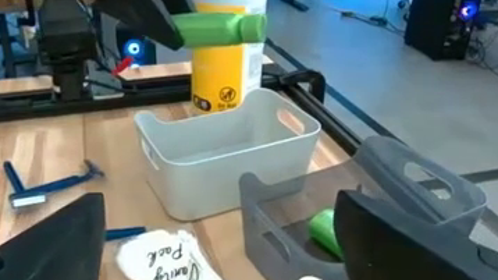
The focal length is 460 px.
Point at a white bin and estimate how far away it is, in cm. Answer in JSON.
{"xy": [270, 155], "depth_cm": 48.9}
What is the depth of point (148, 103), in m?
0.76
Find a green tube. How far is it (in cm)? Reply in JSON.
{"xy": [209, 29], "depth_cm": 38.4}
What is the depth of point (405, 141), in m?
2.38
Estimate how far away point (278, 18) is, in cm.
459.8
